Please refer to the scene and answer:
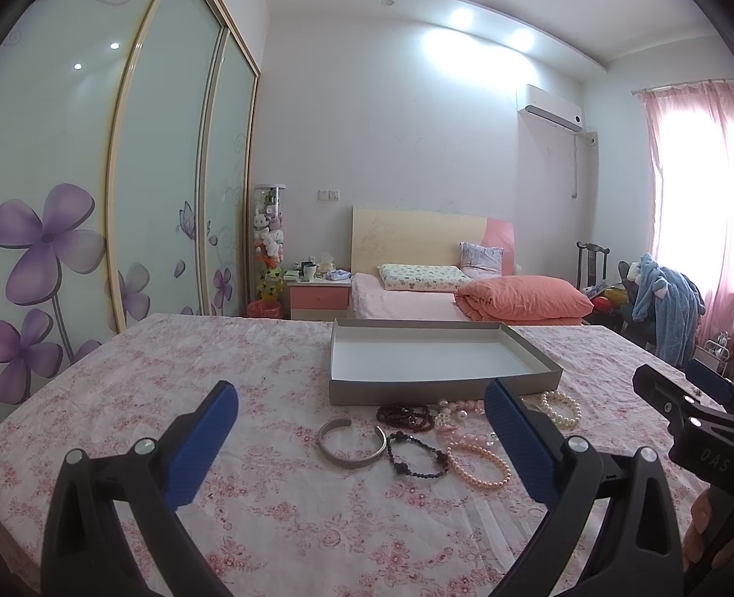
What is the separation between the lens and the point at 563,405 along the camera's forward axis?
0.319 metres

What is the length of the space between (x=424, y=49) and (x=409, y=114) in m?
0.767

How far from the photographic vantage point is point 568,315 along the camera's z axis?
131.0cm

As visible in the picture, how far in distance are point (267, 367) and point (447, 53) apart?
303.9cm

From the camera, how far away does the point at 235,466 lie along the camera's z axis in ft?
0.704

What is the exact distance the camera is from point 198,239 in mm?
1435

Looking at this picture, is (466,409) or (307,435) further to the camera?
(466,409)

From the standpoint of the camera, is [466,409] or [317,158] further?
[317,158]

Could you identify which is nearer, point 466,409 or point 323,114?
point 466,409

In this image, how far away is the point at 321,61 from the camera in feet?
6.399

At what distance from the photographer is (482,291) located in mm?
1445

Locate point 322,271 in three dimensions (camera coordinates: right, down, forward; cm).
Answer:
(-33.8, -20.8, 225.8)

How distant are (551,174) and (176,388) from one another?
3288 millimetres

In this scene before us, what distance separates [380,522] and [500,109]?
3092 millimetres

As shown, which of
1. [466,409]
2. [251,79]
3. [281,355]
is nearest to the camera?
[466,409]

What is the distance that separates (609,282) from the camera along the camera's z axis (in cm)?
220.4

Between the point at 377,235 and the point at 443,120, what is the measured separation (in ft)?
3.990

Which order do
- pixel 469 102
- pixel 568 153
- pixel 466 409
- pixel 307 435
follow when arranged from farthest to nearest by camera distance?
1. pixel 568 153
2. pixel 469 102
3. pixel 466 409
4. pixel 307 435

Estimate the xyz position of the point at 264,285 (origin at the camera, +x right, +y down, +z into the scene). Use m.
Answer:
(-0.797, -0.102, 2.203)

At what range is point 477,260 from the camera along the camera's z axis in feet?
7.652

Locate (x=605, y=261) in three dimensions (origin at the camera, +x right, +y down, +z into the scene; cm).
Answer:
(230.7, -36.4, 216.3)

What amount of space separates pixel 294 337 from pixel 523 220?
2696mm

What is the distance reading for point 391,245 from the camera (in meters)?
2.367
